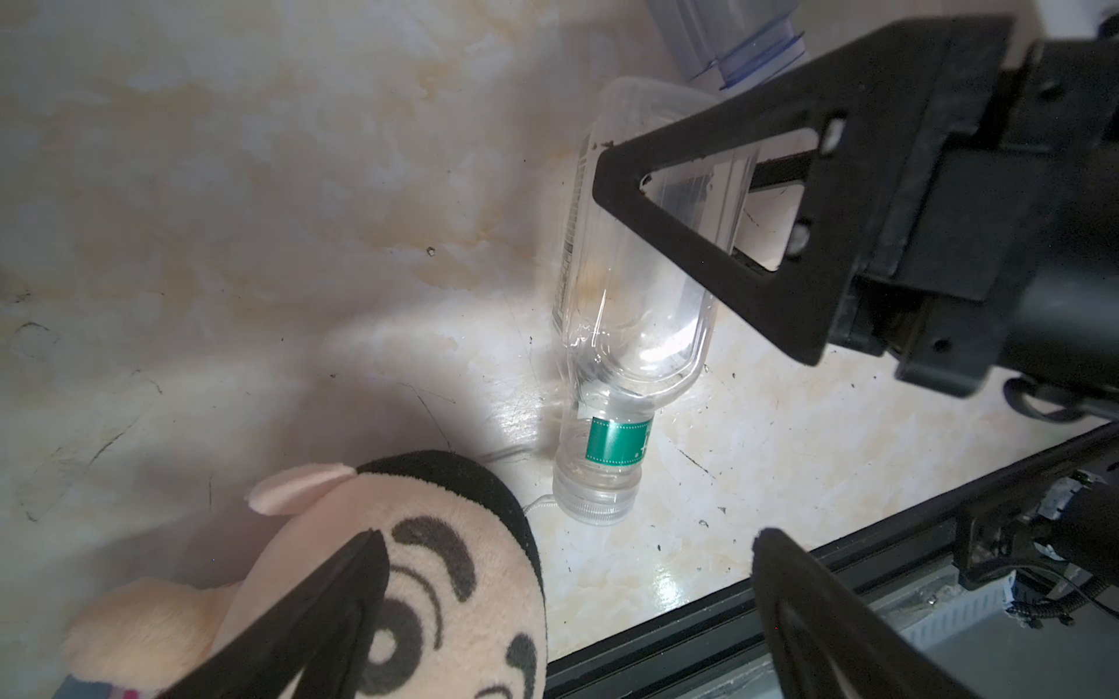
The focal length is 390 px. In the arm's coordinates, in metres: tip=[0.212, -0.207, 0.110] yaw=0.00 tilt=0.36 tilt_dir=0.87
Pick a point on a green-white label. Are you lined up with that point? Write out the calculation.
Green-white label: pixel (615, 445)
Going straight down, the gripper lands at: (511, 402)
Gap right in the picture ≈ 0.036 m
Gap up in the picture ≈ -0.003 m
Picture right, in the arm's axes = (cos(yaw), sin(yaw)) = (cos(0.00), sin(0.00)) = (1.000, 0.000)
Picture up, in the arm's axes = (-sin(yaw), cos(yaw)) = (0.000, 1.000)
Move = gap right × picture right + gap up × picture up = 0.036 × (1.000, 0.000) + (-0.003) × (0.000, 1.000) = (0.036, -0.003) m
Goal = tip + move = (0.212, -0.207) + (0.036, -0.003) = (0.248, -0.210) m
Length of the move = √(0.036² + (-0.003)²) = 0.036 m
Lined up (within 0.02 m)? 0.036 ≥ 0.02, so no
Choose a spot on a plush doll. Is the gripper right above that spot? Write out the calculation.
Plush doll: pixel (460, 617)
Going straight down, the gripper lands at: (511, 402)
Gap right in the picture ≈ -0.025 m
Gap up in the picture ≈ -0.035 m
Picture right, in the arm's axes = (cos(yaw), sin(yaw)) = (cos(0.00), sin(0.00)) = (1.000, 0.000)
Picture up, in the arm's axes = (-sin(yaw), cos(yaw)) = (0.000, 1.000)
Move = gap right × picture right + gap up × picture up = -0.025 × (1.000, 0.000) + (-0.035) × (0.000, 1.000) = (-0.025, -0.035) m
Goal = tip + move = (0.212, -0.207) + (-0.025, -0.035) = (0.187, -0.242) m
Length of the move = √((-0.025)² + (-0.035)²) = 0.043 m
Lined up (within 0.02 m)? 0.043 ≥ 0.02, so no
